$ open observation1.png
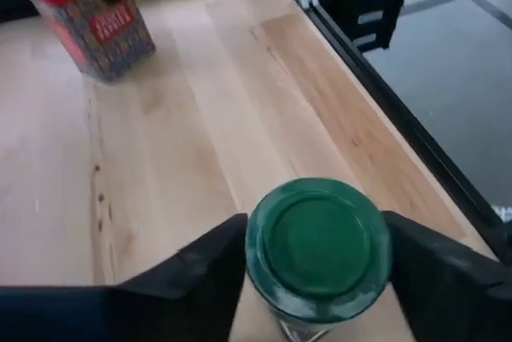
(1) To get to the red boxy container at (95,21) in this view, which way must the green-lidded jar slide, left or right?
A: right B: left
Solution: B
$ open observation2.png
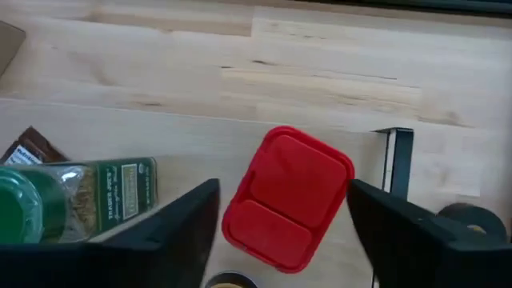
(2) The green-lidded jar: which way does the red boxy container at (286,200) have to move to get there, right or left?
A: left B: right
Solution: A
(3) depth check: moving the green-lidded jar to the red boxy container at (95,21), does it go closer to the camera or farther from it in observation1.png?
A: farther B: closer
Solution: A
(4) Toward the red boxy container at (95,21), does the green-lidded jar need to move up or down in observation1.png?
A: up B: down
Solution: A
